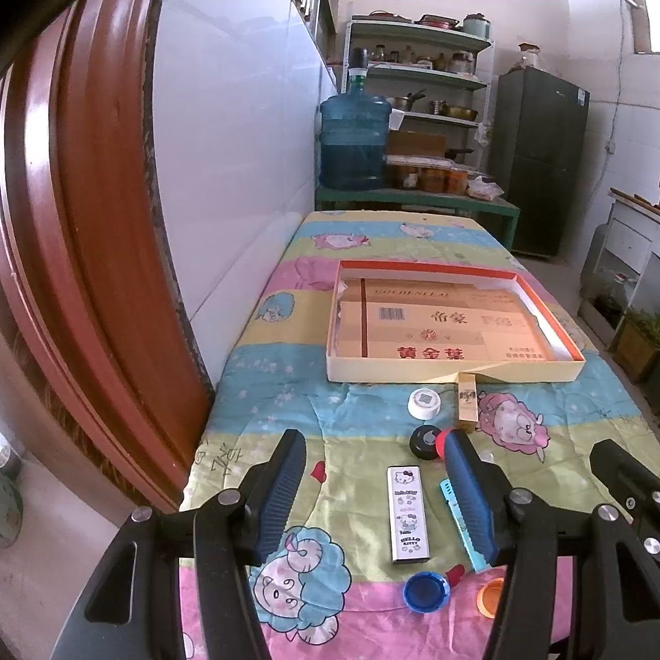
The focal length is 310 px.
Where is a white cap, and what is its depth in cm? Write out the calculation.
Location: (423, 402)
Opposite edges: (409, 401), (440, 407)
Apparent size = √((440 - 409)² + (407 - 401)²) = 32 px
Actual size ≈ 2.9 cm
Depth = focal length · actual size / apparent size = 310 · 2.9 / 32 = 28.1 cm
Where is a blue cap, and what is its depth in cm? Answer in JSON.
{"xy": [426, 590], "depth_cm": 16.0}
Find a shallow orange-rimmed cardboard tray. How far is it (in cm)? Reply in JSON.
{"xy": [403, 322], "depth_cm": 38.5}
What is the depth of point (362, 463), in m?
0.240
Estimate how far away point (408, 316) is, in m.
0.395
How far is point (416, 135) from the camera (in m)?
1.008
